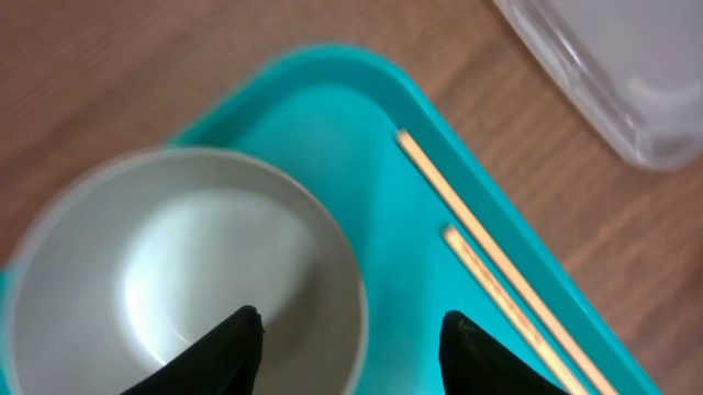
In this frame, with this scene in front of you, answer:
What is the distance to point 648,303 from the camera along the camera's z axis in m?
0.19

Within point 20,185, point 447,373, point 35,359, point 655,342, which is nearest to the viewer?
point 447,373

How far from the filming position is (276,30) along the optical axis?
0.18 m

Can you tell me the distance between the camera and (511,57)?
186mm

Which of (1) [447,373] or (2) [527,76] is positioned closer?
(1) [447,373]

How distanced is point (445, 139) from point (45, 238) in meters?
0.16

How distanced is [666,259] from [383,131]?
17.2cm

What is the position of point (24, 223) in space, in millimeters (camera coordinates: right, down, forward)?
(-154, 12, 166)

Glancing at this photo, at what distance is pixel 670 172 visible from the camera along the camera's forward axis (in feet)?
0.64

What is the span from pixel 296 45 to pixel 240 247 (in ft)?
0.34

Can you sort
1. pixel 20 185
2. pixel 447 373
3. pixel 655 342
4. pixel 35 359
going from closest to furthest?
pixel 447 373 → pixel 35 359 → pixel 20 185 → pixel 655 342

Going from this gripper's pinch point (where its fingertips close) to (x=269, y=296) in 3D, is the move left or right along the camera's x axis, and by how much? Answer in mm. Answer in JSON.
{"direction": "left", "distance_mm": 38}

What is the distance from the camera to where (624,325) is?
0.19m

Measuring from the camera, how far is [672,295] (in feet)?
0.64

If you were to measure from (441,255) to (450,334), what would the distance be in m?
0.10

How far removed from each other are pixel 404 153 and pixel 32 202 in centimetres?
17.8

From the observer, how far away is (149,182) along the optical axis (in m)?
0.13

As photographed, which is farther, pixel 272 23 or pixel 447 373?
pixel 272 23

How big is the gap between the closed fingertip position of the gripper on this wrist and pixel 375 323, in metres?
0.09

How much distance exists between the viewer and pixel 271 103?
16.9cm

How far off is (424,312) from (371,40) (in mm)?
140

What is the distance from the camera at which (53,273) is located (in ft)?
0.41

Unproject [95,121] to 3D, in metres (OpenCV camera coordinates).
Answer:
(-0.123, -0.037, 0.169)

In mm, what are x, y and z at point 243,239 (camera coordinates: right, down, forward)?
(-51, 19, 166)

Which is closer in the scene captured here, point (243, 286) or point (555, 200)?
point (243, 286)

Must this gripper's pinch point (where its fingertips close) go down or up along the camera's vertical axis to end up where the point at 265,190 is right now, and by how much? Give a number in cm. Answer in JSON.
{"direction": "up", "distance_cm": 3.7}

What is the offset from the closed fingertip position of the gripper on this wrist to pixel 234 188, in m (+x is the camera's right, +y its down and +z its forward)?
(-0.049, -0.038, 0.056)
